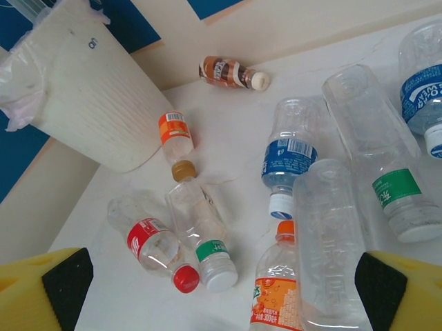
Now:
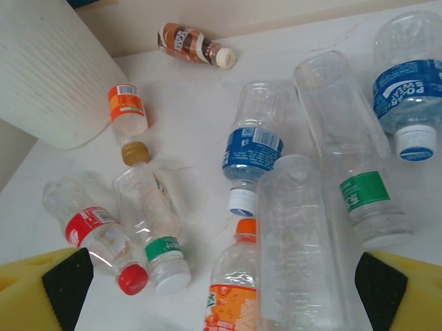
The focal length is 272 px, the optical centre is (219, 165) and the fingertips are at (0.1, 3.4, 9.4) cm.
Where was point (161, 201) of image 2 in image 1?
[209, 209]
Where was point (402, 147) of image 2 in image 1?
[432, 145]
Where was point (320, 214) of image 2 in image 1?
[352, 209]
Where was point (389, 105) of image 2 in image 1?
[416, 107]
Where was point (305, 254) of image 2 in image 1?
[340, 246]
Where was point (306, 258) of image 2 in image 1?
[341, 251]
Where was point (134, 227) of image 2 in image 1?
[185, 232]
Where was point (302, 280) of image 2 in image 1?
[338, 270]
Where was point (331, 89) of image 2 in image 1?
[359, 99]
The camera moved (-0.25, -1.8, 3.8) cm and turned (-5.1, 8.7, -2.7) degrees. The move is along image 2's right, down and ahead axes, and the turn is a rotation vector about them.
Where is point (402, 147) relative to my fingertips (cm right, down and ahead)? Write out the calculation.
Same point in image 1: (432, 145)
Lens distortion: small
With the camera's turn undone = (432, 145) rotated by (5.1, -8.7, 2.7) degrees = (375, 132)
Disparity in x = 375 - 402 = -27 px
Pixels from centre = 375 - 219 = 156 px
Depth = (focal length * move right - pixels from centre * move ahead) / disparity = (272 * (-0.25) - 156 * 3.8) / (-27) = (-68 - 592.8) / (-27) = -660.8 / (-27) = 24.5 cm
Right of the camera = (x - centre x) * depth / focal length = (402 - 219) * 24.5 / 272 = 16.5 cm
Down from the camera = (y - centre y) * depth / focal length = (147 - 165) * 24.5 / 272 = -1.6 cm
From the fingertips = (right, down, depth) - fingertips = (16.5, -1.6, 24.5) - (0.1, 3.4, 9.4) = (16.4, -5.0, 15.1) cm
If I closed now, would that point be between the fingertips? no
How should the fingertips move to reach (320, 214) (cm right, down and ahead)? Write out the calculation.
Same point in image 1: (352, 209)
Lens distortion: small
With the camera's turn undone = (352, 209) rotated by (5.1, -8.7, 2.7) degrees = (301, 187)
Disparity in y = 187 - 214 = -27 px
Pixels from centre = 187 - 165 = 22 px
Depth = (focal length * move down - pixels from centre * move ahead) / disparity = (272 * (-1.8) - 22 * 3.8) / (-27) = (-489.6 - 83.6) / (-27) = -573.2 / (-27) = 21.2 cm
Right of the camera = (x - centre x) * depth / focal length = (320 - 219) * 21.2 / 272 = 7.9 cm
Down from the camera = (y - centre y) * depth / focal length = (214 - 165) * 21.2 / 272 = 3.8 cm
From the fingertips = (right, down, depth) - fingertips = (7.9, 3.8, 21.2) - (0.1, 3.4, 9.4) = (7.8, 0.4, 11.8) cm
If I closed now, would that point be between the fingertips? no
